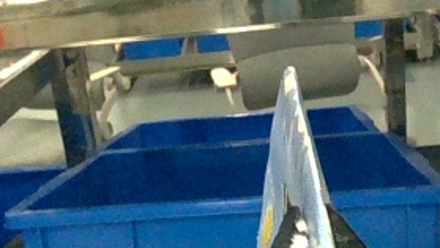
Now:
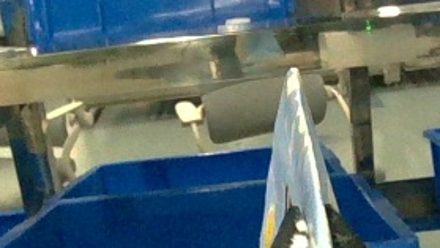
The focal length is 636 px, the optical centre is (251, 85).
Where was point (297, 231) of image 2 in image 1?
on the gripper
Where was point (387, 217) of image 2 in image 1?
[420, 167]
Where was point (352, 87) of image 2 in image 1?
[387, 57]
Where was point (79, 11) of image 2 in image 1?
out of view
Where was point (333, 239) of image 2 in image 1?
on the gripper
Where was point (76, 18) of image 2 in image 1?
out of view
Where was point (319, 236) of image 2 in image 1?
on the gripper
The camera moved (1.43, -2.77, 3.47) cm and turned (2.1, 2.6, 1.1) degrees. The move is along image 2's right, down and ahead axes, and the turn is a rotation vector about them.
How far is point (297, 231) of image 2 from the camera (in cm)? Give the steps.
Match in image 1: it moves with the camera, so can't triangulate
Depth ≈ 8.9 cm
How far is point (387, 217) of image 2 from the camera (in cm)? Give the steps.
Match in image 1: (420, 167)
Lens distortion: small
With the camera's turn undone = (420, 167) rotated by (-2.1, -2.6, -1.1) degrees = (392, 187)
Parallax in y = 187 − 217 = -30 px
Pixels from centre = 187 − 85 = 102 px
Depth = (focal length × move down − pixels from centre × move ahead) / parallax = (636 × (-2.77) − 102 × 3.47) / (-30) = (-1761.72 − 353.94) / (-30) = -2115.66 / (-30) = 70.5 cm
